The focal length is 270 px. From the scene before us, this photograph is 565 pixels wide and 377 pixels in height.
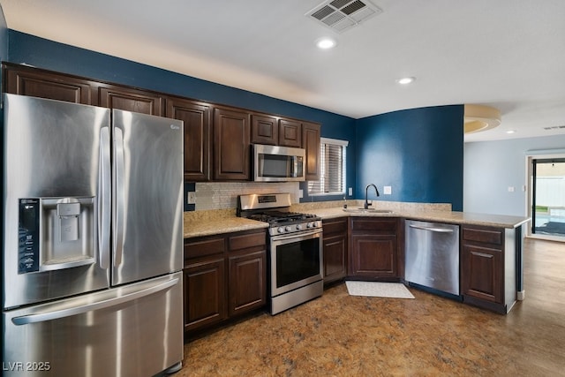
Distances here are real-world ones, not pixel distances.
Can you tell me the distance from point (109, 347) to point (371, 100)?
12.4 ft

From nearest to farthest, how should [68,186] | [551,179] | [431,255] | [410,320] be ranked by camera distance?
1. [68,186]
2. [410,320]
3. [431,255]
4. [551,179]

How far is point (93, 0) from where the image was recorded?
170cm

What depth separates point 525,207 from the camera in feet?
20.9

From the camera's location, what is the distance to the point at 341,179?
15.1 feet

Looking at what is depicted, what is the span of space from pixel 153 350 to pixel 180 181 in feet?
3.80

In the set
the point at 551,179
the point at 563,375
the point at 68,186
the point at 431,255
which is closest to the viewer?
the point at 68,186

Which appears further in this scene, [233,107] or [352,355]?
[233,107]

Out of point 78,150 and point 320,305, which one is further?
point 320,305

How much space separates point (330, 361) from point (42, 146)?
2.34 m

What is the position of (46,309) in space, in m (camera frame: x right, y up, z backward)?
(-1.26, -0.64, -1.42)

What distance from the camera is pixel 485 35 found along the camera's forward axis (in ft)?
6.72

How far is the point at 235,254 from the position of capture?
2.47 meters

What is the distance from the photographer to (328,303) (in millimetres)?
3025

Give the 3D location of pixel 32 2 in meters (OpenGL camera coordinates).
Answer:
(-1.62, 1.21, -1.73)

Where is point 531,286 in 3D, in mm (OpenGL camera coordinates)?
(3263, -1282, -3492)

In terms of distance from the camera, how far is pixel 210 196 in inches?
117

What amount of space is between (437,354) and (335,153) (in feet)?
10.1

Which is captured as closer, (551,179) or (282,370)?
(282,370)

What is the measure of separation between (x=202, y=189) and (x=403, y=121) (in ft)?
10.6

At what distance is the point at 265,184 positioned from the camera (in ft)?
11.4

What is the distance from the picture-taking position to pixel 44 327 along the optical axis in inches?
55.9

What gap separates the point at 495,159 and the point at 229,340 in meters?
7.72
